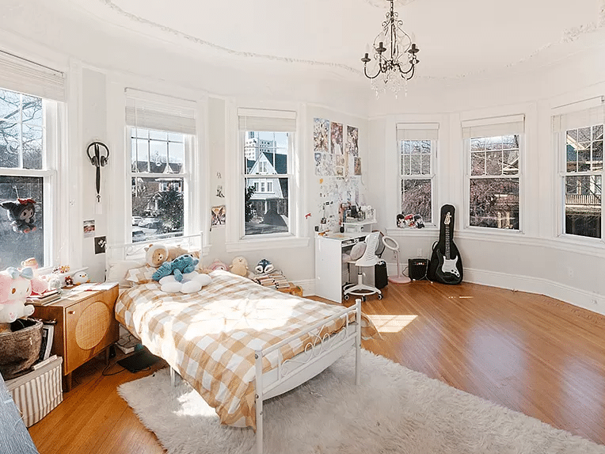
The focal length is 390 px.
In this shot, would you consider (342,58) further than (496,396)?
Yes

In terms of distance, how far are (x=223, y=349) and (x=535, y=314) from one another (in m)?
3.52

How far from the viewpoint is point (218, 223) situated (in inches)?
175

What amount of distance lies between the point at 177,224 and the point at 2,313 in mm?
1819

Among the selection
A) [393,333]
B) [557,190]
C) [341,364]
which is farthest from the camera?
[557,190]

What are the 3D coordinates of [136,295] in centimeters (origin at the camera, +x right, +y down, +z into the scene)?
(-132, 53, 318)

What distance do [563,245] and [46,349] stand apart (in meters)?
5.17

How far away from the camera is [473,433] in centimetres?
229

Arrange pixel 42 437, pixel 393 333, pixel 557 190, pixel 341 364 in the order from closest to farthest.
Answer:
pixel 42 437
pixel 341 364
pixel 393 333
pixel 557 190

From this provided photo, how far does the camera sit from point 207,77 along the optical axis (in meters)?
4.15

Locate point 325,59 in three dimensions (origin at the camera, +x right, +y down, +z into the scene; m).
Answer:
(0.26, -1.84, 4.09)

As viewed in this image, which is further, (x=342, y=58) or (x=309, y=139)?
(x=309, y=139)

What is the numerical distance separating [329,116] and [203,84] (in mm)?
1730

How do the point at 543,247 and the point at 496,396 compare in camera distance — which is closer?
the point at 496,396

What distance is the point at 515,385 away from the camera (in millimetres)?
2807

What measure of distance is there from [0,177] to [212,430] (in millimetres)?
2262

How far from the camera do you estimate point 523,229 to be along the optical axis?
5.01 meters

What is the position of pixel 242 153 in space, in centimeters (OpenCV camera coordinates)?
(-70, -89, 455)

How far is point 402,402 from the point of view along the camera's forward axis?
2.61 m

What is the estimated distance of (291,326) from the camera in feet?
8.36

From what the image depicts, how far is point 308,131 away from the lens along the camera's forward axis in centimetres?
484

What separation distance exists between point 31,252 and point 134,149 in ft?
4.10

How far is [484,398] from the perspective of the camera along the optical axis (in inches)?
104
